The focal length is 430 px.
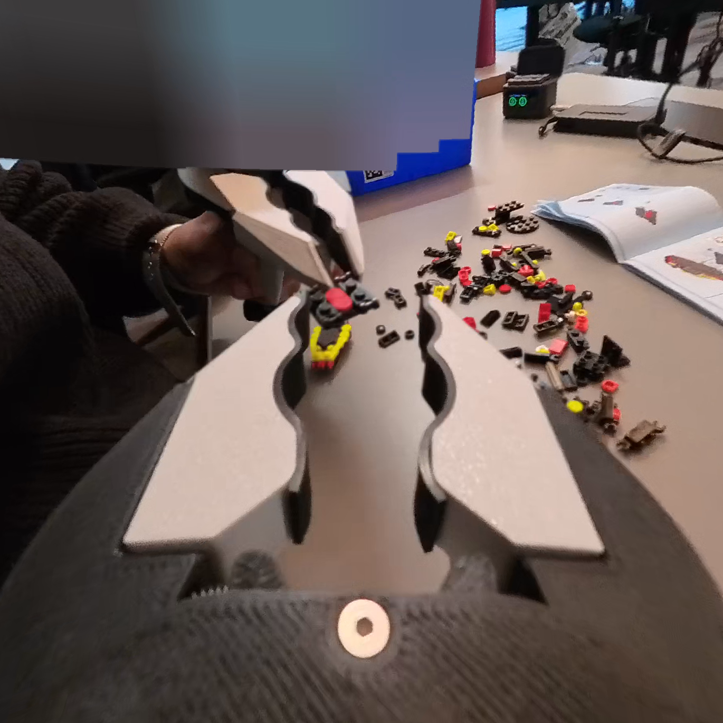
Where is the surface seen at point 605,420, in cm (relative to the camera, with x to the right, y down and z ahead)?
(13.7, 3.2, 23.9)

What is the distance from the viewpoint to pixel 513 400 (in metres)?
0.089

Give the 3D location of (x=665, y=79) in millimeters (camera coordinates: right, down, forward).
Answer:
(1555, -1455, 2064)

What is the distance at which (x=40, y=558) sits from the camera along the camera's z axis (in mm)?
63

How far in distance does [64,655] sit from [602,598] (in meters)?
0.068

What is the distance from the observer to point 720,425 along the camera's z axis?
0.228 meters

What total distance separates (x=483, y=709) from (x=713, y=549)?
206mm

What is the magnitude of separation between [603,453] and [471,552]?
1.20 inches

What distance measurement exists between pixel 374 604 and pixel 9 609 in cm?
4.7

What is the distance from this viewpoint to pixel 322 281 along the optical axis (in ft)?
0.597

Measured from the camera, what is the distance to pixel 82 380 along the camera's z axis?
0.844 feet

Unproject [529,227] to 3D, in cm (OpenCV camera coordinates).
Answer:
(16.7, -13.5, 41.3)

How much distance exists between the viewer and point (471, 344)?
10.5 centimetres

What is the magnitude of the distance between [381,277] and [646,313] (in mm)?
219

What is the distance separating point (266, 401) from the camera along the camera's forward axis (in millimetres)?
89

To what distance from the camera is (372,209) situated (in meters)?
0.528

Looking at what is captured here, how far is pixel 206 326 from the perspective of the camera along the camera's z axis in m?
0.400
